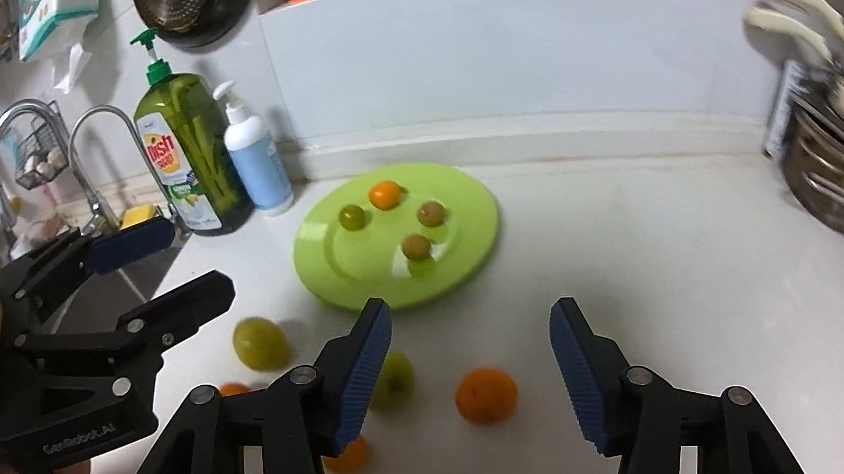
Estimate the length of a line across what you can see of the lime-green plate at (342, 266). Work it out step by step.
Actual size ~ 21.7 cm
Edge pixels: (297, 272), (495, 203)
Apparent size = sqrt((495 - 297)**2 + (272 - 203)**2) = 210 px
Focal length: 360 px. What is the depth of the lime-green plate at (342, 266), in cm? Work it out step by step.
Depth = focal length * actual size / apparent size = 360 * 21.7 / 210 = 37.2 cm
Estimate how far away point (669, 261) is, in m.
0.32
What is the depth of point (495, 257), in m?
0.35
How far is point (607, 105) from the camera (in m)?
0.43
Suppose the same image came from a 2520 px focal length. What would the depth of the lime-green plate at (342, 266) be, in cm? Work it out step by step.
Depth = focal length * actual size / apparent size = 2520 * 21.7 / 210 = 260.4 cm
